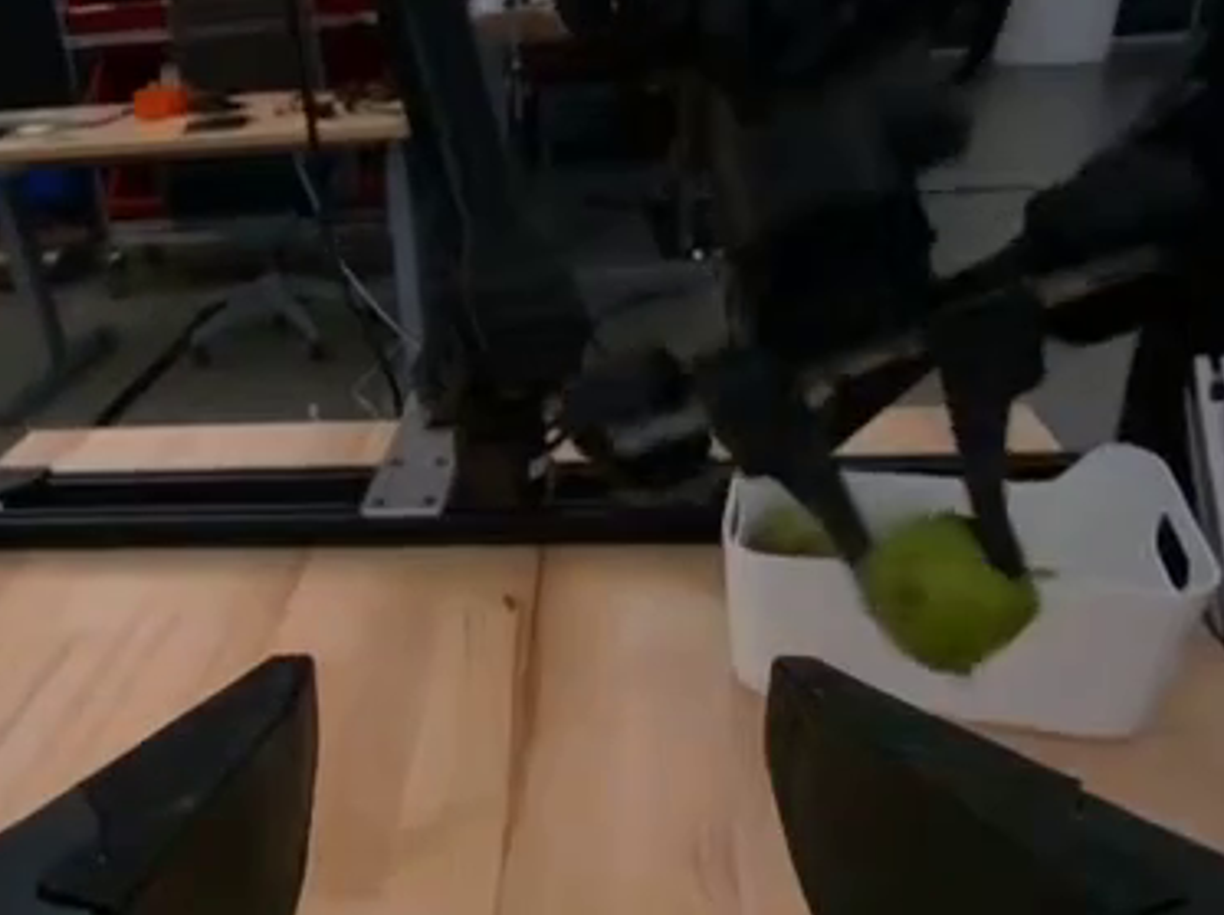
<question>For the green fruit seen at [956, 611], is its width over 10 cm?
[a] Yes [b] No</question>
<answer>b</answer>
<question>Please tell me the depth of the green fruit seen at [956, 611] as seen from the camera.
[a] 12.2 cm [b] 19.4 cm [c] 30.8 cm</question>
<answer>c</answer>
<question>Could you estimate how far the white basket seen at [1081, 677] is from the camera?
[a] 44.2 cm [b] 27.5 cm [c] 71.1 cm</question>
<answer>a</answer>
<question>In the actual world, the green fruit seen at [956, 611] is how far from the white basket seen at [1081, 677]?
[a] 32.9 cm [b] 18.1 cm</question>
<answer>b</answer>
